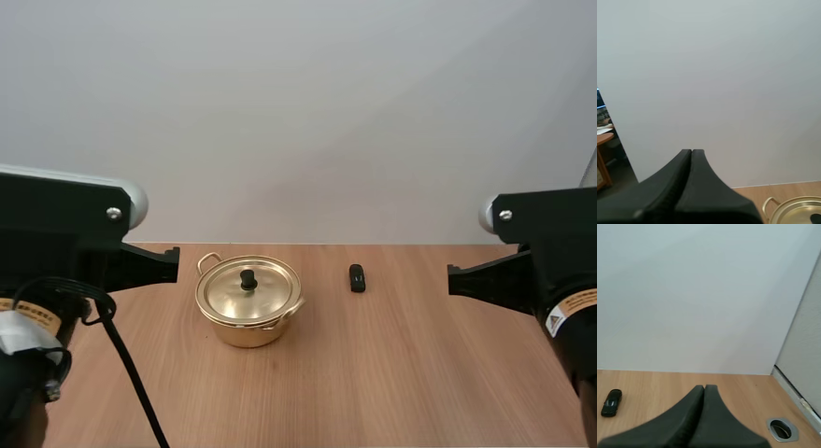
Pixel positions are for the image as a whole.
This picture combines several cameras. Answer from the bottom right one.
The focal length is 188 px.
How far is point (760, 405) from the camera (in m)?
0.524
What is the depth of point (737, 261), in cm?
45.7
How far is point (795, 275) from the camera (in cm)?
51.7
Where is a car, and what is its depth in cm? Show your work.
Location: (611, 402)
Edges: (607, 416), (616, 389)
Apparent size = √((616 - 607)² + (416 - 389)²) = 28 px
Physical size ≈ 6.3 cm
Depth = focal length · physical size / apparent size = 188 · 6.3 / 28 = 42.3 cm
